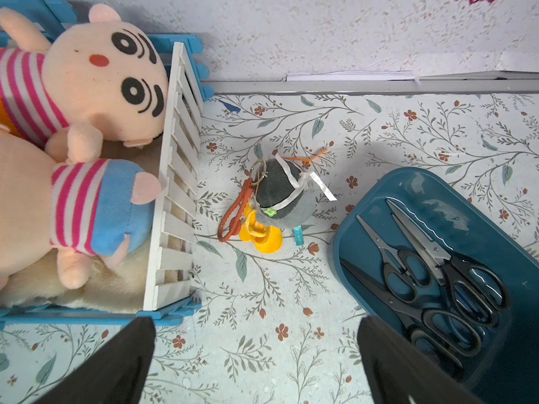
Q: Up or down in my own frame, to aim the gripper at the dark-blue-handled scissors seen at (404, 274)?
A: down
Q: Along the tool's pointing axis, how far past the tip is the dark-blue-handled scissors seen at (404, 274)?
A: 15.0 cm
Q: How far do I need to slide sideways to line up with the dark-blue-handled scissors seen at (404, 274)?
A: right 17.9 cm
